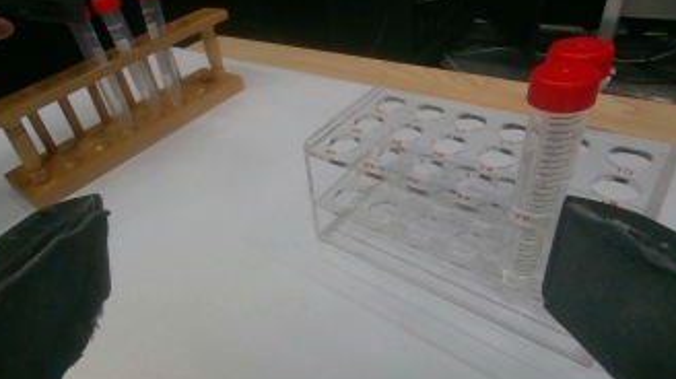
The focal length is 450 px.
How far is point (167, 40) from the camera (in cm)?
41.0
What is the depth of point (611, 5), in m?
1.313
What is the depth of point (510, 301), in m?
0.229
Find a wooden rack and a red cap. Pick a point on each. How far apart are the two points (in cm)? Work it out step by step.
Wooden rack: at (56, 169), depth ≈ 38.6 cm
Red cap: at (563, 81), depth ≈ 14.7 cm
Offset in the image plane ≈ 28.8 cm
Depth offset = 38.6 − 14.7 = 23.9 cm
Total distance = √(offset in the image plane² + depth offset²) = √(28.8² + 23.9²) = 37.4 cm
